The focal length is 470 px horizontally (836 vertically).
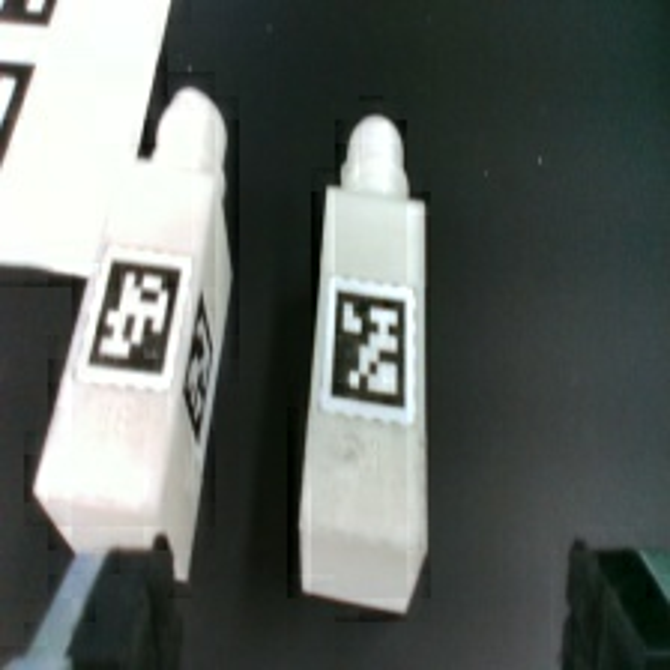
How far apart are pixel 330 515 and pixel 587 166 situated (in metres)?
0.146

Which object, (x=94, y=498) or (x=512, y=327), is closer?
(x=94, y=498)

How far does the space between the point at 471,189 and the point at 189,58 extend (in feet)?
0.397

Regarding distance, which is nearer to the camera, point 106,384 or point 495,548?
point 106,384

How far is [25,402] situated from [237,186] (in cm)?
8.0

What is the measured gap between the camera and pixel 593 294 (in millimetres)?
173

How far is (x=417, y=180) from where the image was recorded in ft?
0.611

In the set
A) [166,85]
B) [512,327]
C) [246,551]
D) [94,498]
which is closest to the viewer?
[94,498]

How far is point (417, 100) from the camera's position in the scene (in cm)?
20.0

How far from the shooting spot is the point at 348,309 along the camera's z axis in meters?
0.131

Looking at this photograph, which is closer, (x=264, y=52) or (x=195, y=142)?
(x=195, y=142)

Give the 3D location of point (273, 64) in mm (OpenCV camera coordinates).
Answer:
(-28, -64, 203)

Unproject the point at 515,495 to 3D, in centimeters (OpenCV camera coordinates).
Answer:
(5.5, 2.9, 14.8)

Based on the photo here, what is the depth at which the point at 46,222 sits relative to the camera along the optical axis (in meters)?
0.170

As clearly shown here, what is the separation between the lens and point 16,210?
17.1 cm

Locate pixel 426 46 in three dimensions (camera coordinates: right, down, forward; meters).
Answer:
(0.039, -0.071, 0.212)

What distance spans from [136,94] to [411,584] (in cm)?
15.3

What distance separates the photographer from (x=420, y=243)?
13.9 cm

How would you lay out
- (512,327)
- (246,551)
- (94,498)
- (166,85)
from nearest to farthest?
(94,498) < (246,551) < (512,327) < (166,85)

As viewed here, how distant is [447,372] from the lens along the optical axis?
160 mm

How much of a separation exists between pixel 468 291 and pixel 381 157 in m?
0.043

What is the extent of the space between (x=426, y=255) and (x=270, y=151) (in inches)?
2.57

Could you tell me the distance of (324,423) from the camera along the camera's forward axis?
0.119m
